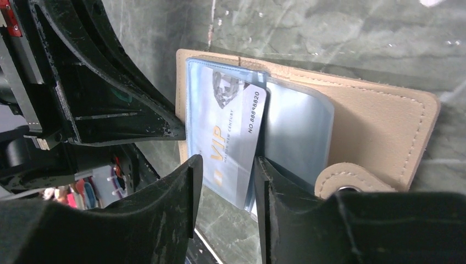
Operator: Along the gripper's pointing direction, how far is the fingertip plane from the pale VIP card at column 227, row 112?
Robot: Something like 2.3 centimeters.
